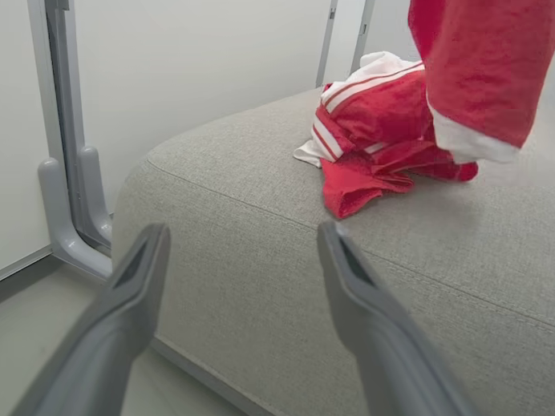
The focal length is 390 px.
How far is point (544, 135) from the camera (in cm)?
59.0
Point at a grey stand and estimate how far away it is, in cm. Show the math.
Location: (70, 248)
Endpoints: (37, 172), (90, 274)
Apparent size = √((90 − 37)² + (274 − 172)²) = 115 px
Actual size ≈ 19.6 cm
Distance from the camera = focal length × actual size ÷ apparent size = 390 × 19.6 ÷ 115 = 66.5 cm
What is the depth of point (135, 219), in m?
0.456
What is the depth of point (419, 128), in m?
0.362
